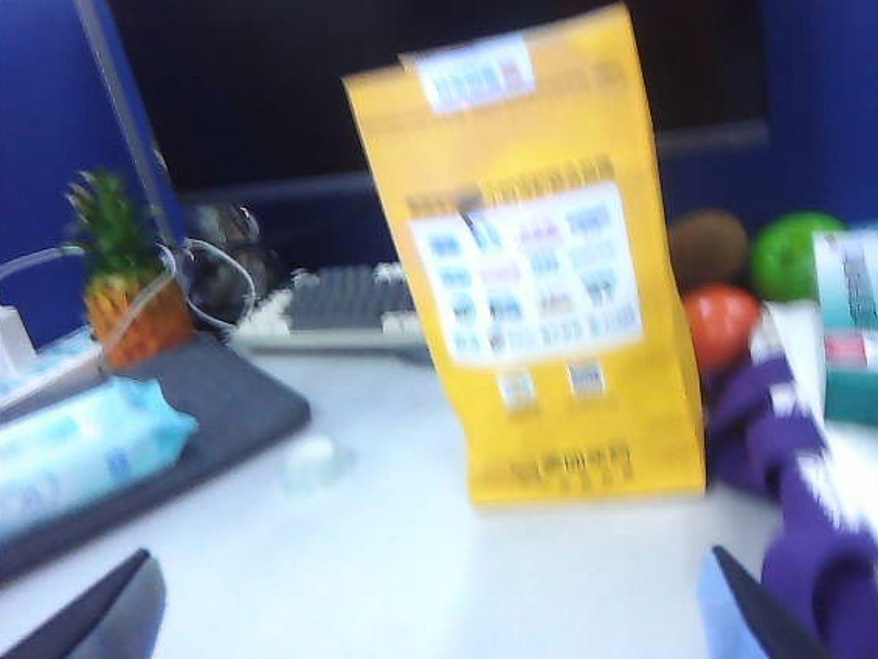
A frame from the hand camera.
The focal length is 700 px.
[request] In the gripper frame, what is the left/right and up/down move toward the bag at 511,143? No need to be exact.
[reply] right: 0.01 meters, then down: 0.04 meters
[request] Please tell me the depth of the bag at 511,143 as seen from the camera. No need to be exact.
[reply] 0.35 meters
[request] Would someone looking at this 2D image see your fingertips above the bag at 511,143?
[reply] no
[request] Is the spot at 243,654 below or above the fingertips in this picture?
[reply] below
